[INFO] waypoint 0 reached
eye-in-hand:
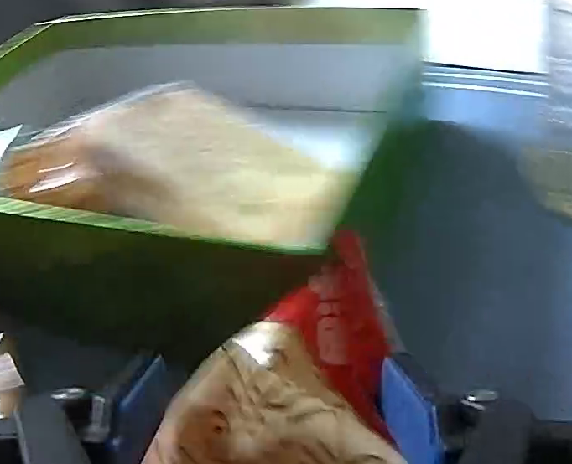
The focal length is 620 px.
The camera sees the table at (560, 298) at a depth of 23.0 cm.
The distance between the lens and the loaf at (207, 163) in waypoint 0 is 26.6 cm.
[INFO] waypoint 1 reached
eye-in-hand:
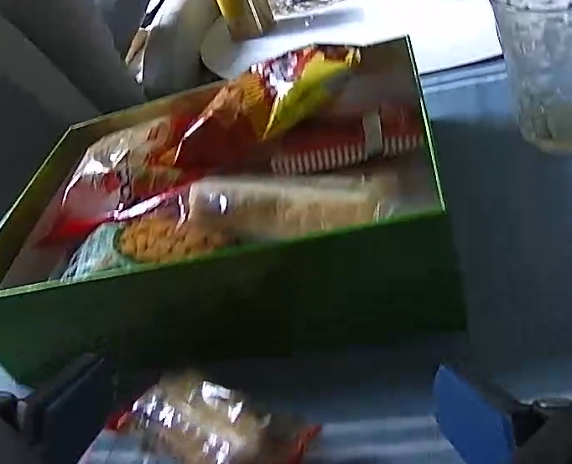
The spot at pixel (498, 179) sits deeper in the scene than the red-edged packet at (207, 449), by 11.0 cm.
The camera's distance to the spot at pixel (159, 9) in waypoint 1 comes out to 101.3 cm.
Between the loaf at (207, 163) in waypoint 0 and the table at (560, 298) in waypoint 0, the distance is 15.8 cm.
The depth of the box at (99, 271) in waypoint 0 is 21.2 cm.
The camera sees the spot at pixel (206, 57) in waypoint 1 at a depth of 102.0 cm.
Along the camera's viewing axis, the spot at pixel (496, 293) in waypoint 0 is 23.9 cm out.
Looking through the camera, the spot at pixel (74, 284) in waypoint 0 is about 22.4 cm away.
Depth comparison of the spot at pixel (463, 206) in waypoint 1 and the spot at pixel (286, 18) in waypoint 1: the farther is the spot at pixel (286, 18) in waypoint 1.
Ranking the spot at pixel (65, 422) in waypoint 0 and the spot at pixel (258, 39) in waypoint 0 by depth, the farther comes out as the spot at pixel (258, 39) in waypoint 0.
